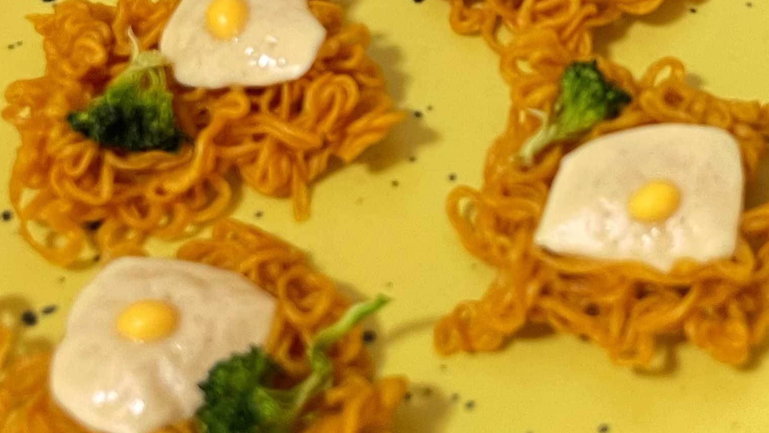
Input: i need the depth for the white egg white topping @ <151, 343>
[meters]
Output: Approximately 0.241 m.
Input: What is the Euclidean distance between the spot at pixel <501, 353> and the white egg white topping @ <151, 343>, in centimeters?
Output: My estimate is 4.7 cm.
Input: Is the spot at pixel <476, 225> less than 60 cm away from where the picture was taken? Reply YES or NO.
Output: YES
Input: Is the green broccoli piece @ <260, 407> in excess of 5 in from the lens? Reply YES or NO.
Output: YES
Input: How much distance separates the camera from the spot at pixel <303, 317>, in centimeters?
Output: The depth is 25.3 cm.
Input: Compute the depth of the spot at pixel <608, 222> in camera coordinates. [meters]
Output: Estimated at 0.252 m.
